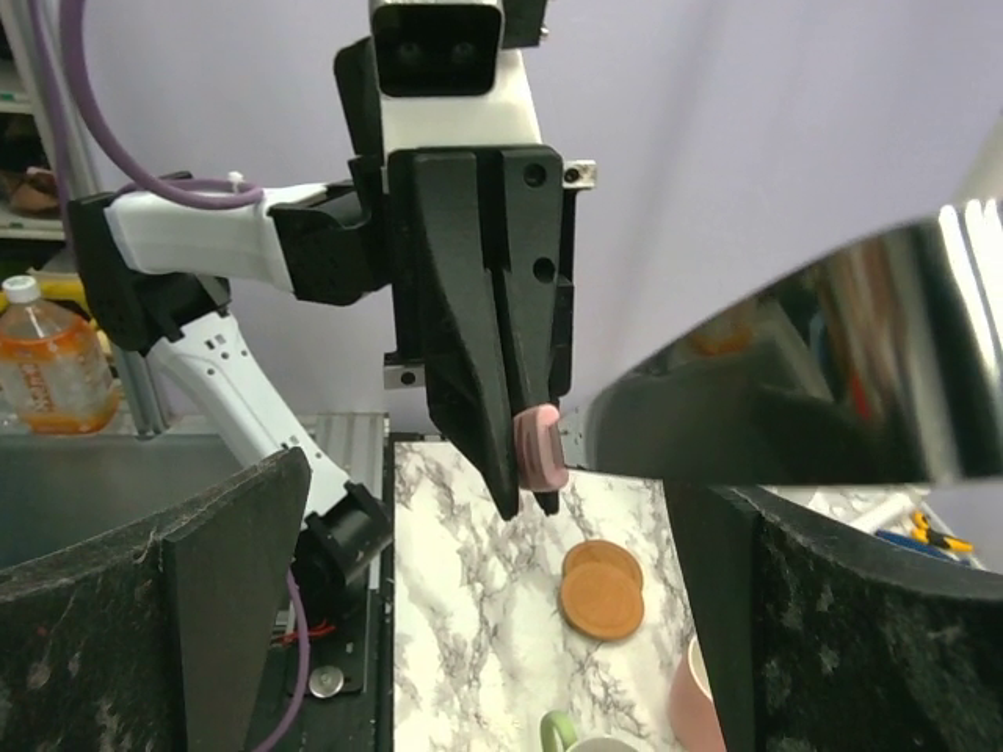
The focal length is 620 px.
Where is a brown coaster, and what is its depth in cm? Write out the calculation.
Position in the image: (601, 599)
Edges: (560, 601), (643, 601)
Size in the image = 643 - 560 = 83 px
Actual size ≈ 9.0 cm
Distance from the camera = focal length × actual size / size in the image = 620 × 9.0 / 83 = 67.2 cm
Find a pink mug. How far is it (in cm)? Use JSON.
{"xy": [691, 704], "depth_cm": 51.0}
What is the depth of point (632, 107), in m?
0.643
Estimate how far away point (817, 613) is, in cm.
7.5
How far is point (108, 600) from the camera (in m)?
0.076
